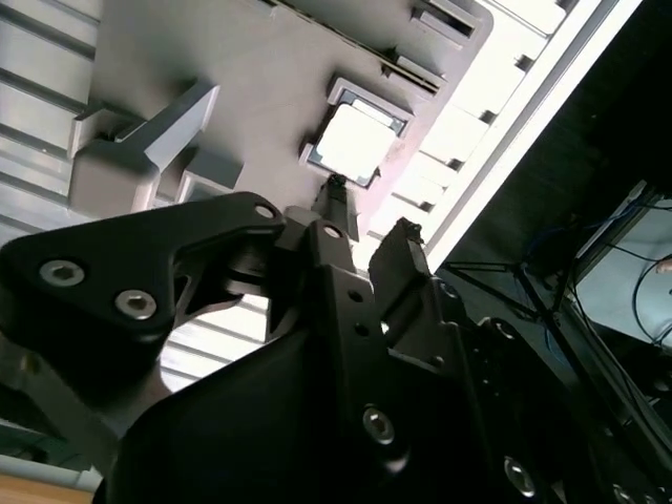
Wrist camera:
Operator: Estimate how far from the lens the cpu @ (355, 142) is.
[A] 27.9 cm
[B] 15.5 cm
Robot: A
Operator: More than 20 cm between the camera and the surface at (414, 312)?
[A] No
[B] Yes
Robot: A
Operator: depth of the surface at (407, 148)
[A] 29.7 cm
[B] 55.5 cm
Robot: A
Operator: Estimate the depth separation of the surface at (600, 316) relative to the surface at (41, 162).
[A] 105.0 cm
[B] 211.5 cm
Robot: A
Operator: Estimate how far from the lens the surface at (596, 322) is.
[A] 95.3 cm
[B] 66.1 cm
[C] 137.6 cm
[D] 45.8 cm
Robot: C
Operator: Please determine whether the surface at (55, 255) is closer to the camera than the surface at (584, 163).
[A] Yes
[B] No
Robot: A
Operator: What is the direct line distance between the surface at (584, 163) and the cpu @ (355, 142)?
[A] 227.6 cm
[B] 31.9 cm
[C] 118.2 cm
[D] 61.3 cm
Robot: C
